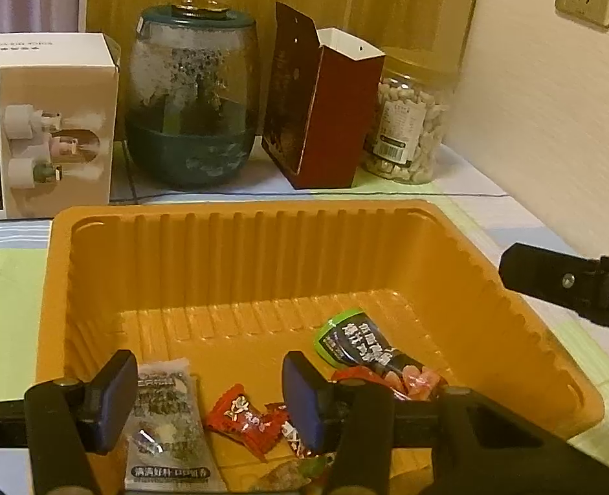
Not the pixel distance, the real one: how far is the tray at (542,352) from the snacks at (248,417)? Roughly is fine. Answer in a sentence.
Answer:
The actual distance between the tray at (542,352) and the snacks at (248,417) is close to 7 inches.
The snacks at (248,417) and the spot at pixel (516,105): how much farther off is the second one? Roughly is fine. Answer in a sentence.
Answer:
Depth-wise, the spot at pixel (516,105) exceeds the snacks at (248,417) by 13 inches.
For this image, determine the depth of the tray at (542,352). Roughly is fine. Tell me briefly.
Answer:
The depth at the tray at (542,352) is 10 inches.
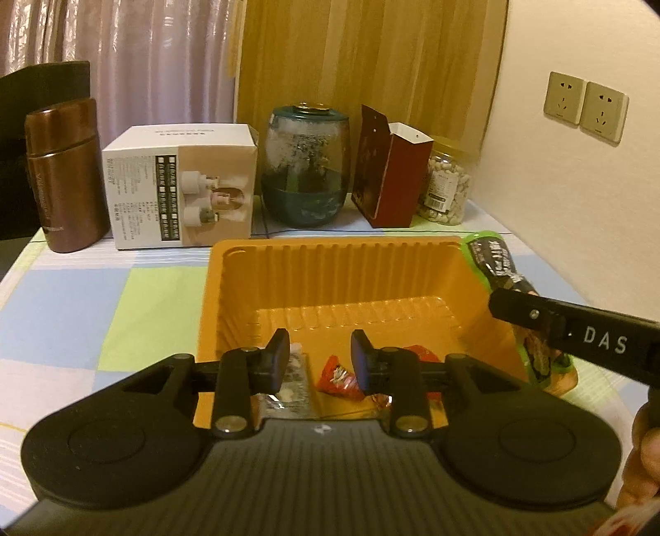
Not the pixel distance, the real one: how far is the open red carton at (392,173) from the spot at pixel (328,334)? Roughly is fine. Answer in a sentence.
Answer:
The actual distance between the open red carton at (392,173) and the spot at pixel (328,334) is close to 10 inches.
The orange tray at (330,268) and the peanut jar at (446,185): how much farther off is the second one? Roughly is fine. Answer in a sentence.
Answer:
Depth-wise, the peanut jar at (446,185) exceeds the orange tray at (330,268) by 7 inches.
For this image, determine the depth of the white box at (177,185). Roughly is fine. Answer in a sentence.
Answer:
The depth at the white box at (177,185) is 13 inches.
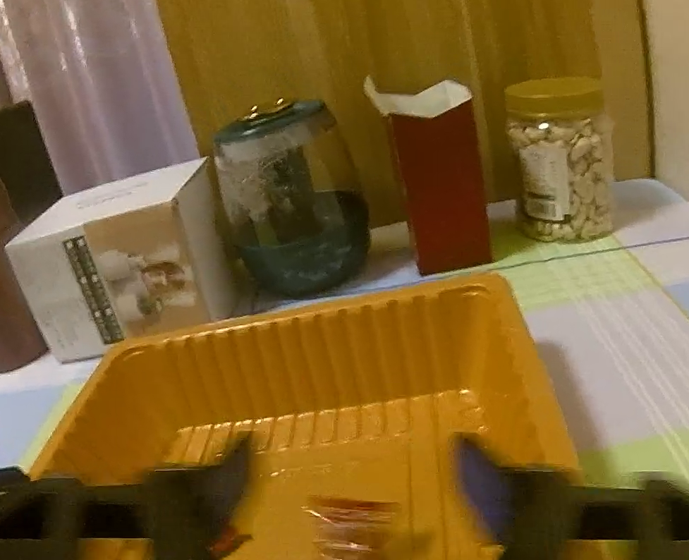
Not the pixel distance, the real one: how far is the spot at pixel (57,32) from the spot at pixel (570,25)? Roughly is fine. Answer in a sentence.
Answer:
The actual distance between the spot at pixel (57,32) and the spot at pixel (570,25) is close to 54 inches.
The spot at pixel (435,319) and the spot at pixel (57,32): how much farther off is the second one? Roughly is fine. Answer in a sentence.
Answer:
Depth-wise, the spot at pixel (57,32) exceeds the spot at pixel (435,319) by 36 inches.
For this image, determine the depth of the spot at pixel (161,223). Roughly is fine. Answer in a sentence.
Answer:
The depth at the spot at pixel (161,223) is 16 inches.
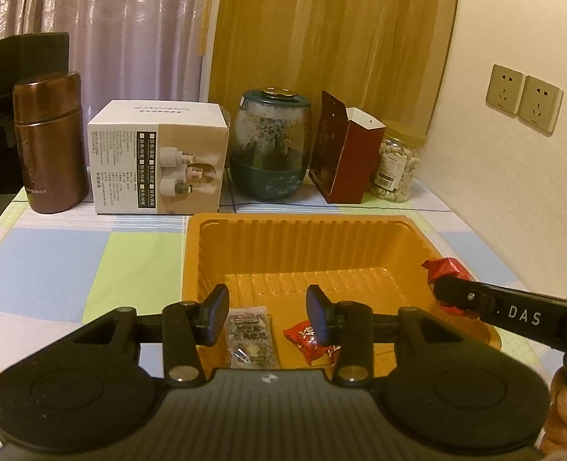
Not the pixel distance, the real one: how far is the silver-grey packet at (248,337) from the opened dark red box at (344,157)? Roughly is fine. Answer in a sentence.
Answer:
The actual distance between the silver-grey packet at (248,337) and the opened dark red box at (344,157) is close to 12 inches.
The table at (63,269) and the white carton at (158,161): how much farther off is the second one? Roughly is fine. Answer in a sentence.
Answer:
Depth-wise, the white carton at (158,161) exceeds the table at (63,269) by 3 inches.
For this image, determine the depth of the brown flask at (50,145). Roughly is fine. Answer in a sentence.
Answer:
The depth at the brown flask at (50,145) is 11 inches.
